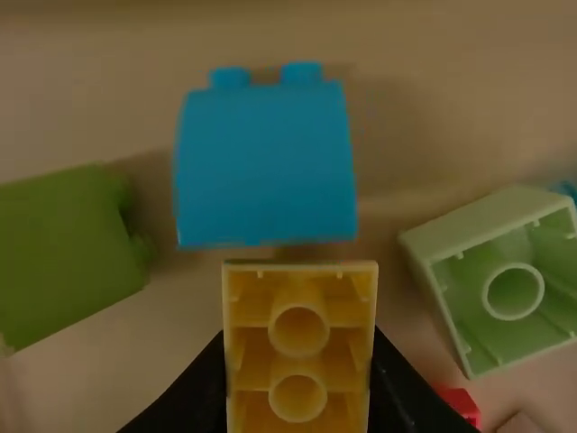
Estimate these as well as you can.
- Which side of the pale green block at (493, 262) is the hollow yellow plastic block at (299, 320) on, left or right?
- left
- After rotating the image 180 degrees, would the blue block at (265, 178) be shown lower than the hollow yellow plastic block at (299, 320)?
- yes
- From the viewpoint of someone facing the lens, which side is the pale green block at (493, 262) on when compared to the blue block at (265, 178), left or right?
- left
